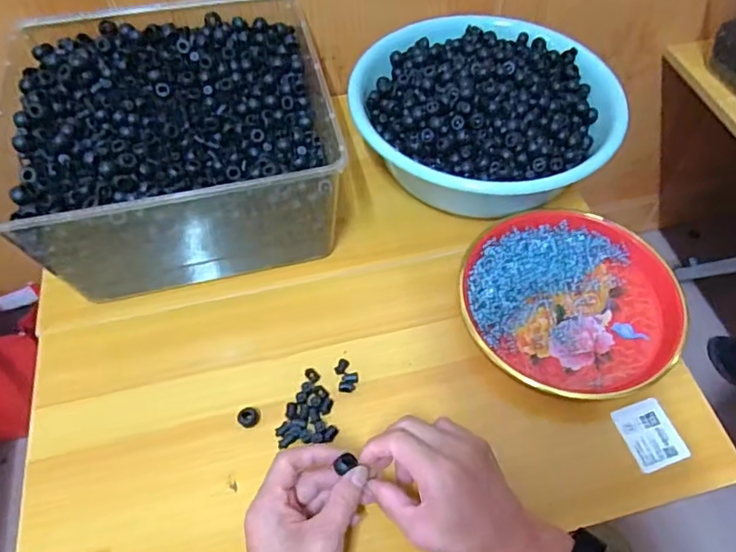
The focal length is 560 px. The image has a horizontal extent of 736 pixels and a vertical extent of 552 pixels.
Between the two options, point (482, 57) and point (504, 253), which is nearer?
point (504, 253)

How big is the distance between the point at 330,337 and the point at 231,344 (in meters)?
0.098

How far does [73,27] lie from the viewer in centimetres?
60.5

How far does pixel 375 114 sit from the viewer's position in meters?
0.618

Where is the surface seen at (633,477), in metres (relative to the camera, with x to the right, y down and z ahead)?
(0.230, 0.174, 0.464)

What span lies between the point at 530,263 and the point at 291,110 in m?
0.291

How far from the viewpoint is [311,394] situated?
50.8 centimetres

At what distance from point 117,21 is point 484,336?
484 millimetres

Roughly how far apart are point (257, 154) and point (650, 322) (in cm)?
43.0

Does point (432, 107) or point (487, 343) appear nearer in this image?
point (487, 343)

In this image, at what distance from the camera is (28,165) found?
1.714 feet

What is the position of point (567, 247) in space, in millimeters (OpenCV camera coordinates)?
(204, -28, 561)

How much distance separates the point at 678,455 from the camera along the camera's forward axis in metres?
0.464

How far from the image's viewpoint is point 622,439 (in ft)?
1.568

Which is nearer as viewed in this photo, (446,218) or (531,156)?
(531,156)

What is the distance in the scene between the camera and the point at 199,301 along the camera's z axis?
59.8cm

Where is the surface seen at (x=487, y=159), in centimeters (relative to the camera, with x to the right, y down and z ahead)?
(12.1, -11.6, 56.4)

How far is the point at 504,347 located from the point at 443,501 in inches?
7.61

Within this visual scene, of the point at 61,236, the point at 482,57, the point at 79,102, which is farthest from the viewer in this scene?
the point at 482,57

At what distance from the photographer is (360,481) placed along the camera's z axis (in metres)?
0.419

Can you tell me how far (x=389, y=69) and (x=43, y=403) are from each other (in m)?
0.481

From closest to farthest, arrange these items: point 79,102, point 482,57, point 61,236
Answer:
point 61,236 → point 79,102 → point 482,57

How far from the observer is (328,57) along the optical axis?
68.9cm
